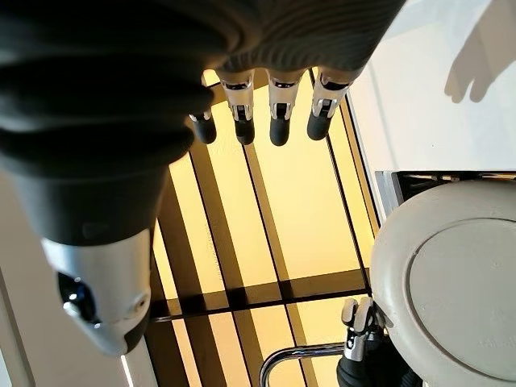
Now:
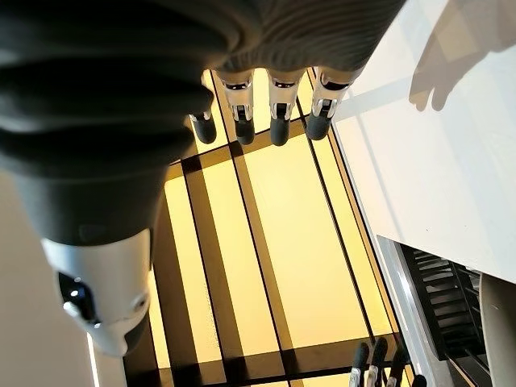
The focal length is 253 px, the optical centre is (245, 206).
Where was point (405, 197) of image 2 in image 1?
[408, 117]
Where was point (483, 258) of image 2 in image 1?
[476, 156]
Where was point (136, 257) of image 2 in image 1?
on the gripper
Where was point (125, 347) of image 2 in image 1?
on the gripper
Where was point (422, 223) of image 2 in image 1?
[422, 140]
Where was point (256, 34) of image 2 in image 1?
on the gripper
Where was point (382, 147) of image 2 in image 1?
[390, 65]
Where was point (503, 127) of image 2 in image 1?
out of view
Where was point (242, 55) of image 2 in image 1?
on the gripper
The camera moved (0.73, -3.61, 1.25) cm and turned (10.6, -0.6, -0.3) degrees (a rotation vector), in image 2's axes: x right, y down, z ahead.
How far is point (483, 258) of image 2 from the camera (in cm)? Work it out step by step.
In image 1: (476, 156)
Lens distortion: small
Without the rotation = (476, 156) rotated by (-10.6, 0.6, 0.3) degrees = (477, 204)
Parallax in y = 204 - 258 = -54 px
Pixels from centre = 204 - 206 = -2 px
Depth = (focal length * move down - pixels from centre * move ahead) / parallax = (253 * (-3.61) - (-2) * 1.25) / (-54) = (-913.33 - (-2.5)) / (-54) = -910.83 / (-54) = 16.9 cm
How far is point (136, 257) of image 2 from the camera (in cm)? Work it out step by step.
In image 1: it moves with the camera, so can't triangulate
Estimated depth: about 6.9 cm
